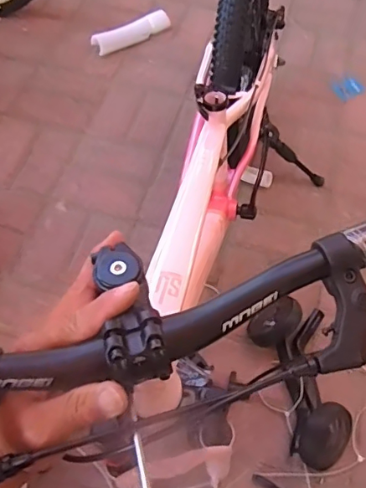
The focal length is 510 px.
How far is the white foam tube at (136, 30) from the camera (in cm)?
131.7
